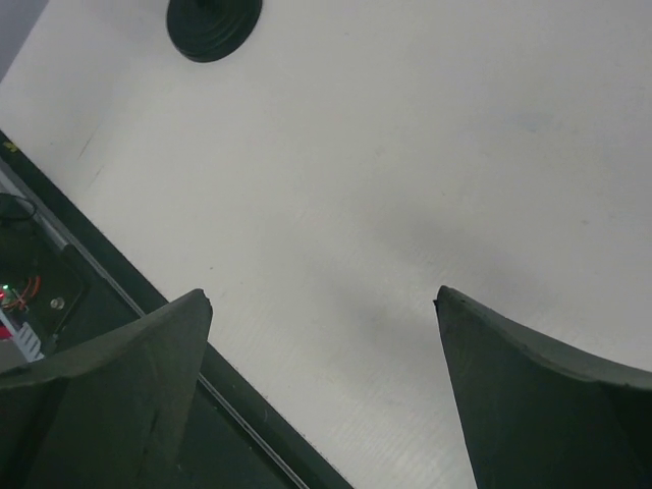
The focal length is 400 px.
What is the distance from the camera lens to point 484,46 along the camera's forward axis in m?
0.317

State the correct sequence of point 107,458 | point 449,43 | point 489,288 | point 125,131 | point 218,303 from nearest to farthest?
point 107,458
point 489,288
point 449,43
point 218,303
point 125,131

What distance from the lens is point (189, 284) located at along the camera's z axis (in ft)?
1.255

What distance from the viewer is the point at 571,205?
0.279 metres

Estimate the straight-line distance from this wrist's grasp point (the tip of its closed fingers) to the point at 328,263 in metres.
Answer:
0.187

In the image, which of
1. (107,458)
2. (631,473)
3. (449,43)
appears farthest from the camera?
(449,43)

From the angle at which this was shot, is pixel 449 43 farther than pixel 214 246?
No

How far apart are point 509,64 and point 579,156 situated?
0.296ft

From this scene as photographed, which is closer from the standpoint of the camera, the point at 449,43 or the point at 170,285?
the point at 449,43

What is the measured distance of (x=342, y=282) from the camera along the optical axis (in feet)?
1.080

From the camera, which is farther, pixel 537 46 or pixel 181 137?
pixel 181 137

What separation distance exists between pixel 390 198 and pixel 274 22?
0.222 metres

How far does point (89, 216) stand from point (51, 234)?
57mm

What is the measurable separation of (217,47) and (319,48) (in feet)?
0.360

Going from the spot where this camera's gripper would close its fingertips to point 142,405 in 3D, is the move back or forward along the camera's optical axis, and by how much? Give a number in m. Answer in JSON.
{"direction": "back", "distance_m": 0.055}

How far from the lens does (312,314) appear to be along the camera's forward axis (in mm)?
335

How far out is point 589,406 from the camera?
6.3 centimetres

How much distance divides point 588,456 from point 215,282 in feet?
1.121

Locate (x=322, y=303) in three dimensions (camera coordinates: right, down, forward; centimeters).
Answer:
(-0.4, 4.4, 33.3)

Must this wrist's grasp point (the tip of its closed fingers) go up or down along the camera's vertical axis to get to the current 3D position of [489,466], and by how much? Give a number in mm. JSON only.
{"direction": "down", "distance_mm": 39}

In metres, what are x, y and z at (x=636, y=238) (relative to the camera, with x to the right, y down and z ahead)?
(0.206, -0.007, 0.263)

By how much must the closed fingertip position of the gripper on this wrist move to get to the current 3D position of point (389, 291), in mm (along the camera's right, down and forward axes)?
(51, 15, 165)

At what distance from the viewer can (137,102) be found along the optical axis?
1.455 ft

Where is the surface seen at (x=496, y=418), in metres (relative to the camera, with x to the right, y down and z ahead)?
(0.042, 0.042, 0.098)

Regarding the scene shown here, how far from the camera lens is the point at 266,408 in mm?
339

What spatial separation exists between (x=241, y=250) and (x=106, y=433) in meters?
0.292

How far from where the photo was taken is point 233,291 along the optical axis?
1.196ft
